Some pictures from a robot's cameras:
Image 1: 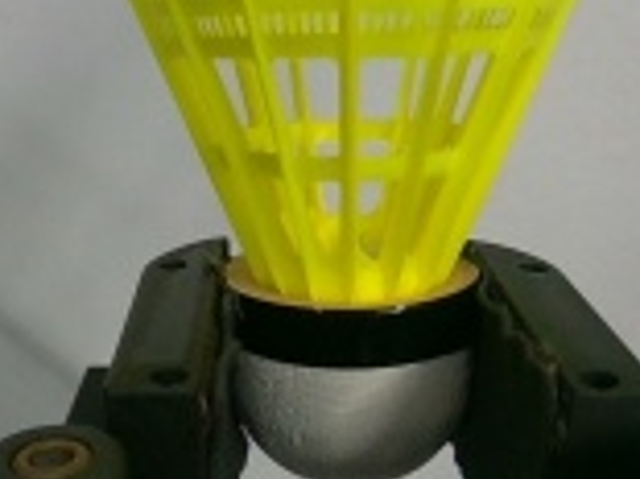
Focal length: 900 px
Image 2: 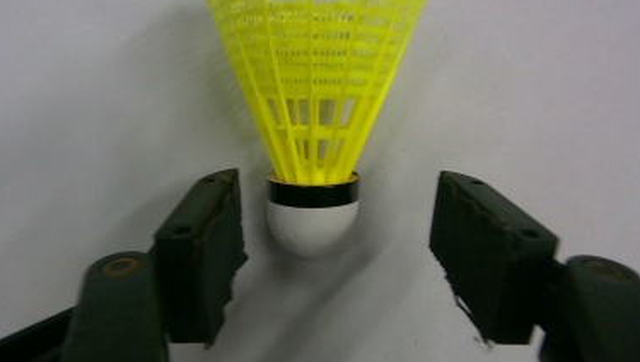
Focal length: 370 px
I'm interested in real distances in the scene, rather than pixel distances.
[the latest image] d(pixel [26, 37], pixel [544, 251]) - 14.9 centimetres
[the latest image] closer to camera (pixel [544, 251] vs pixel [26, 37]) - pixel [544, 251]
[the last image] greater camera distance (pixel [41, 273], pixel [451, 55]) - pixel [451, 55]
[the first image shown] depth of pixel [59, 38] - 27.6 centimetres
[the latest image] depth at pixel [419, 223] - 12.9 centimetres
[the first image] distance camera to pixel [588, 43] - 30.2 centimetres
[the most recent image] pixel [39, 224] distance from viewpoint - 10.8 centimetres
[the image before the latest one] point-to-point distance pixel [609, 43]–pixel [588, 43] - 0.7 centimetres
